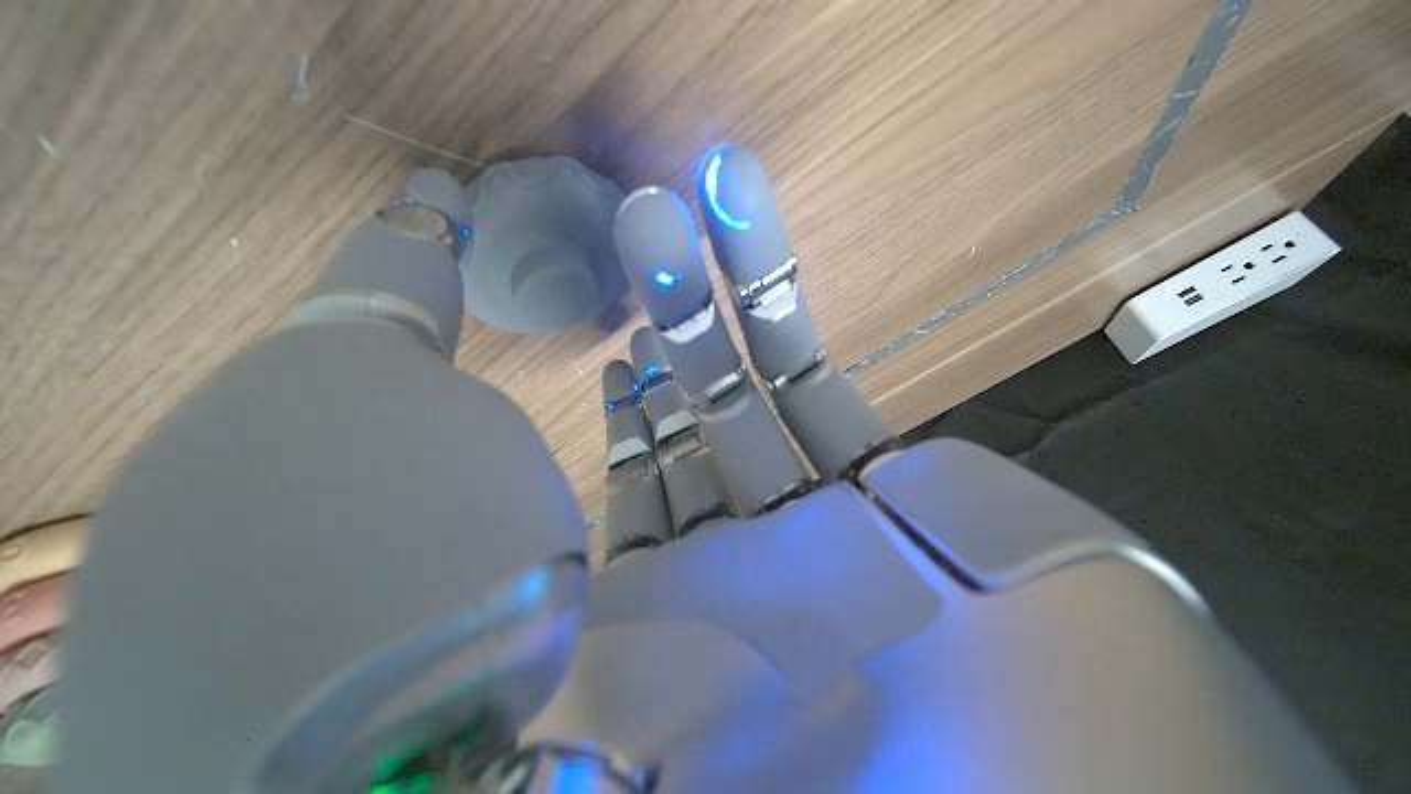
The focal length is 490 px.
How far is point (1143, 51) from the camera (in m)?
0.19
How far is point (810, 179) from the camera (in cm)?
18.3
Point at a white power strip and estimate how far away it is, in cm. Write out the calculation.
Position in the image: (1262, 265)
Edges: (1206, 258), (1234, 313)
Apparent size = √((1234 - 1206)² + (313 - 258)²) = 62 px
Actual size ≈ 5.1 cm
Distance = focal length · actual size / apparent size = 490 · 5.1 / 62 = 40.3 cm
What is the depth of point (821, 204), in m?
0.20
